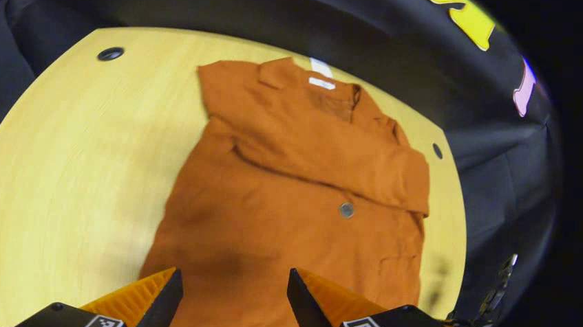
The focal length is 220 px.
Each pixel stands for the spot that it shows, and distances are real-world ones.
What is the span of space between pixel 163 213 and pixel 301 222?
16.0 cm

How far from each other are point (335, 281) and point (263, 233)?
0.12 m

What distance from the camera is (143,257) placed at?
0.17 m

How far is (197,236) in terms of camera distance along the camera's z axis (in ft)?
0.65

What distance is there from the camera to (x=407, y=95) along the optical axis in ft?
1.62

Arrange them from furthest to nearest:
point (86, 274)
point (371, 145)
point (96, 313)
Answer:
point (371, 145)
point (86, 274)
point (96, 313)

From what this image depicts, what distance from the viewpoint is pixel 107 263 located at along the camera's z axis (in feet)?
0.47

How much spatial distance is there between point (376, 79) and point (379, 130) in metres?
0.16

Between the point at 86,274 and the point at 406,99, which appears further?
the point at 406,99

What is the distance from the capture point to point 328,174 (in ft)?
1.00

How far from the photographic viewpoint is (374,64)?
0.41 meters

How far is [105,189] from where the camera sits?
0.18 meters

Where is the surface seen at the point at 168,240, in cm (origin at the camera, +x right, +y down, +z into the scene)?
(-12.3, 8.8, 18.4)

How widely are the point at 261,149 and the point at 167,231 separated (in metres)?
0.16

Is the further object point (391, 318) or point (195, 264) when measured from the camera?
point (195, 264)

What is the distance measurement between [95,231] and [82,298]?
0.10 meters

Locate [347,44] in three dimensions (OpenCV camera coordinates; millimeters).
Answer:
(126, -266, 367)

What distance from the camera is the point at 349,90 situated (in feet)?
1.39

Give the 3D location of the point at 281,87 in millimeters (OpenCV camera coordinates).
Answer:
(-10, -142, 344)

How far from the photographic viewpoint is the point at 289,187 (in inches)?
10.68

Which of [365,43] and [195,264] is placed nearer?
[195,264]

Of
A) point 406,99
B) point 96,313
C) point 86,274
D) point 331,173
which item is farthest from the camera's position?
point 406,99

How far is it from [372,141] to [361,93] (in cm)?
12.5
